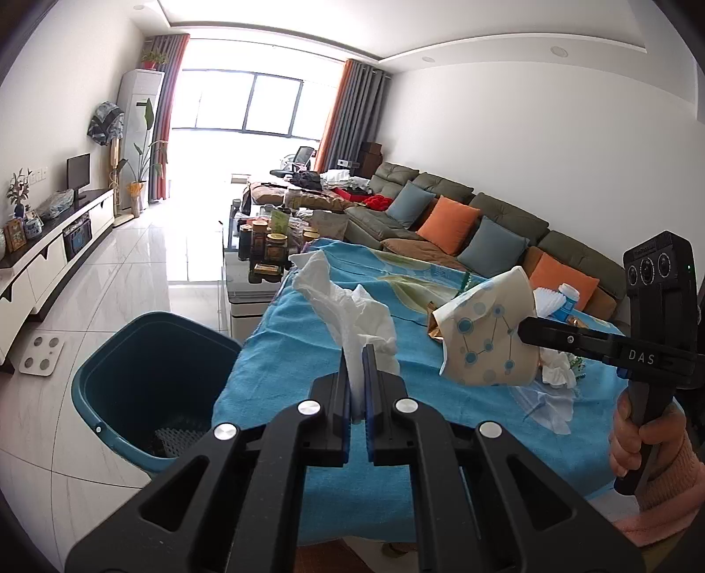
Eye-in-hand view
worktop position in the image:
(309, 344)
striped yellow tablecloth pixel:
not in this picture
the crumpled white tissue at (348, 308) camera distance (centimeters):
13.7
teal bin position in the image:
(146, 379)
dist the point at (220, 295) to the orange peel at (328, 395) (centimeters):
no orange peel in this image
